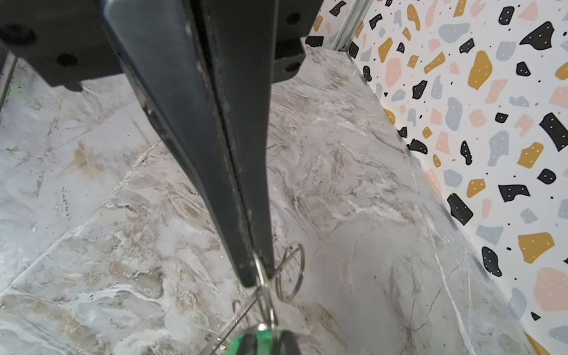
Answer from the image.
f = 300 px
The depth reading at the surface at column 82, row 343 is 28 cm.
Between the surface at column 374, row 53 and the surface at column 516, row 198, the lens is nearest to the surface at column 516, row 198.
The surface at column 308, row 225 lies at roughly 46 cm from the camera.
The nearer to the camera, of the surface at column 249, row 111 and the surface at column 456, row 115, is the surface at column 249, row 111.
